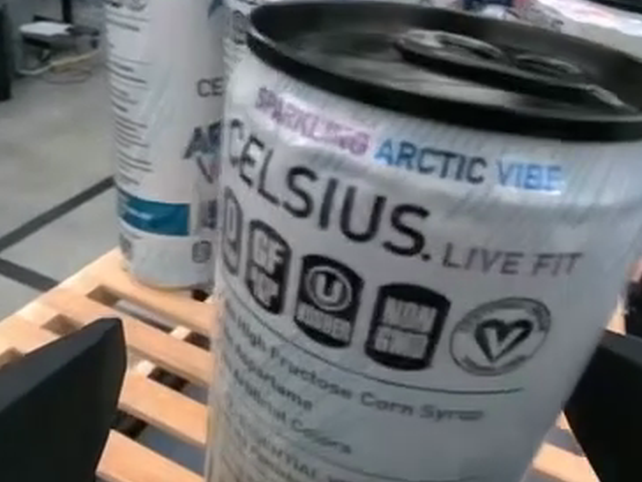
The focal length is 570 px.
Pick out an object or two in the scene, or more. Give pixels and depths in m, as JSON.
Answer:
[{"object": "can", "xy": [431, 274], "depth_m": 0.056}]

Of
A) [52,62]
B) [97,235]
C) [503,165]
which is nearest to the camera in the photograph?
[503,165]

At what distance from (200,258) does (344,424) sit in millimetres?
203

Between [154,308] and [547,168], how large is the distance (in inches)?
9.24

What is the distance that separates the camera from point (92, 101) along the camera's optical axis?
9.973 feet

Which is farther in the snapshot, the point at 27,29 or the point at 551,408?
the point at 27,29

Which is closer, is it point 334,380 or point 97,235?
point 334,380

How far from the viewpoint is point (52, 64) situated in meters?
3.33

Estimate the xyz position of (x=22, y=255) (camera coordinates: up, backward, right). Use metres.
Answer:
(-0.047, -1.819, -0.990)

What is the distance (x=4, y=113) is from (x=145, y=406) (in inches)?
119.89

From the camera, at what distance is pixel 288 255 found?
0.06 meters

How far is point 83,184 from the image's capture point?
7.405 ft

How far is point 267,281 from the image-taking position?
0.07 meters

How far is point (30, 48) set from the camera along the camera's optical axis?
11.428 ft

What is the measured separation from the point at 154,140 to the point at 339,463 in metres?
0.18

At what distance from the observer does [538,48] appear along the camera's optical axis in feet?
0.28

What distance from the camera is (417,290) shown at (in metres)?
0.06

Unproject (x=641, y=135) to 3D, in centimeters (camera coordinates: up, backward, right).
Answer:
(1.0, -5.5, 3.0)
